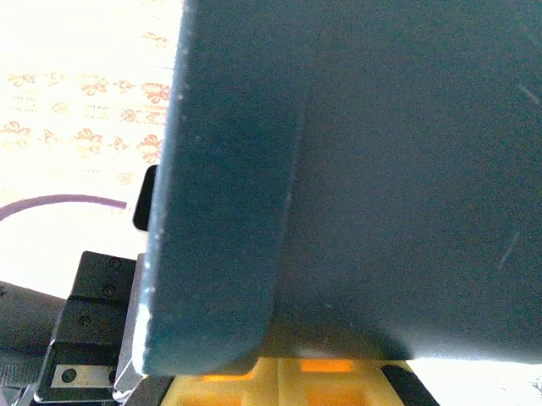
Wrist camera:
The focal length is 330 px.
Is distance camera to point <490, 309> smaller than 4 cm?
Answer: No
please estimate depth for point <414, 231>
[centimetres]
Answer: About 6.0 cm
Point <490, 309> is how far from point <475, 320>? [centimetres]
Answer: About 0.4 cm
From where this photo was taken, how far away is point <475, 320>? [centimetres]
Answer: About 6.3 cm
